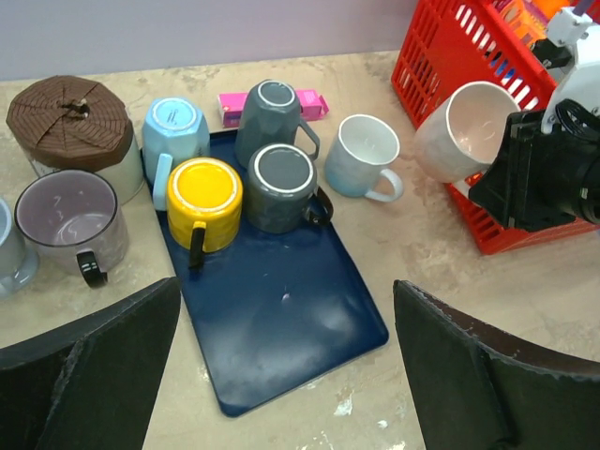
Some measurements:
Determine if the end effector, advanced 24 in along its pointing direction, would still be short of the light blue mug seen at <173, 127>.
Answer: No.
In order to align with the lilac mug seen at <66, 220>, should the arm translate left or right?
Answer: It's left for the lilac mug seen at <66, 220>.
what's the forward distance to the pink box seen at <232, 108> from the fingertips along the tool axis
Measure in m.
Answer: Approx. 0.407 m.
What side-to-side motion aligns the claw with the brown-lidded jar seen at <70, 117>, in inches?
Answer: Around 9.2 in to the left.
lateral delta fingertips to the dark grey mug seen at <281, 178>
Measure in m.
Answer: Around 0.018 m to the left.
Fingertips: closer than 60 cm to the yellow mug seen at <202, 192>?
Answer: Yes.
